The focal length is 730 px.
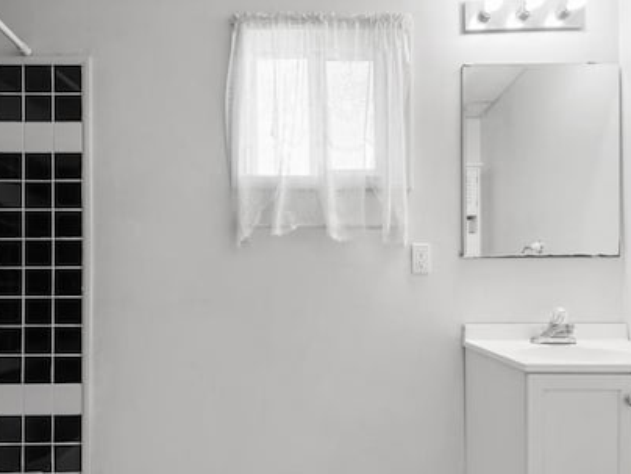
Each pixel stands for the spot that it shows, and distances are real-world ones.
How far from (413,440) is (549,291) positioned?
0.75 metres

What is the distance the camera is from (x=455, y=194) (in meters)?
2.76

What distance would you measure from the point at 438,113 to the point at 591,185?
62 centimetres

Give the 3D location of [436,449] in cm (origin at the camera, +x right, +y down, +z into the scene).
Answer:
(45, 79, 271)

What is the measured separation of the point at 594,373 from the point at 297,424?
1108 millimetres

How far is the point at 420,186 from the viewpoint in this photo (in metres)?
2.75

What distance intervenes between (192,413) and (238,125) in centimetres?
107

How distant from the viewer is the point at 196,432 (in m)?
2.67

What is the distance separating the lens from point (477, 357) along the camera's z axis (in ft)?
8.42

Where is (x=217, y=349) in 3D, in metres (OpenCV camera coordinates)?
(-0.36, 0.42, 2.69)

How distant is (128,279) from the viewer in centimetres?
268

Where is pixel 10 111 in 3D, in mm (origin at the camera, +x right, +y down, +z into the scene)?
(-1112, -455, 2645)

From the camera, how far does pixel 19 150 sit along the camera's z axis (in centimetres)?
264

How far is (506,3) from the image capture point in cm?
278

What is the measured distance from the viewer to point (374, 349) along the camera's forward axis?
2719 mm

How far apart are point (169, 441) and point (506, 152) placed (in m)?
1.64

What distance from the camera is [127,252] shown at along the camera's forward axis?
2.68m

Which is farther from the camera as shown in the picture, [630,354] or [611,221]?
[611,221]

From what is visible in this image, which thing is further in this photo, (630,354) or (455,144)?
(455,144)

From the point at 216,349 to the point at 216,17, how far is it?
1.23m
